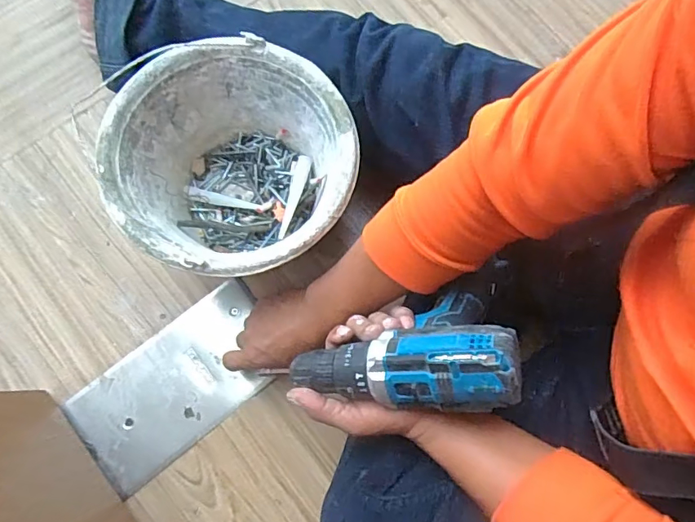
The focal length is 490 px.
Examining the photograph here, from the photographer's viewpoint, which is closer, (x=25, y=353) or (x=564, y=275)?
(x=564, y=275)

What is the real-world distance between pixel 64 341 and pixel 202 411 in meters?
0.182

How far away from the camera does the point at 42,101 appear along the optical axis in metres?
0.642

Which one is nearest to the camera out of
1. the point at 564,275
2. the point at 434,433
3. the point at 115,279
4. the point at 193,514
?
the point at 434,433

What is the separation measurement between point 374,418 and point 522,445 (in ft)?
0.398

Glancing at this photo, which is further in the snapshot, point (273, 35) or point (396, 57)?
point (273, 35)

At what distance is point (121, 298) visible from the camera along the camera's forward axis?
0.587 metres

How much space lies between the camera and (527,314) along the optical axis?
47.2cm

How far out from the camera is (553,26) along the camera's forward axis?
691mm

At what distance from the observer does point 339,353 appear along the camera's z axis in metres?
0.421

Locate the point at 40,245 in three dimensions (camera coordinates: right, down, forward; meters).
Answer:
(-0.375, -0.018, 0.600)

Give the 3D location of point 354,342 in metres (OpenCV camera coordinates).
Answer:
(0.006, 0.071, 0.425)

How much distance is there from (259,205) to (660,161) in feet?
1.357

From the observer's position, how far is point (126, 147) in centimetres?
49.6

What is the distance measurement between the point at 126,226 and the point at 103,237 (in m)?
0.178

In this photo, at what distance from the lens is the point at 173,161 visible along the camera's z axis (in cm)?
57.7

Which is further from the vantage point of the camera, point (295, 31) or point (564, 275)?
point (295, 31)

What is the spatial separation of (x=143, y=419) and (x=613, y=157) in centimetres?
52.6

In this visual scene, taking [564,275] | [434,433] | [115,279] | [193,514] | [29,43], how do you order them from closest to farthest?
1. [434,433]
2. [564,275]
3. [193,514]
4. [115,279]
5. [29,43]

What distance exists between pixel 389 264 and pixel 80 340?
38.6cm

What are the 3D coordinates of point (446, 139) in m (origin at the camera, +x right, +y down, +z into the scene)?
(0.097, -0.120, 0.482)

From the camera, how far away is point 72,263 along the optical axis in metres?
0.597

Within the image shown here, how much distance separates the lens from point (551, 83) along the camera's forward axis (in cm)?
31.8
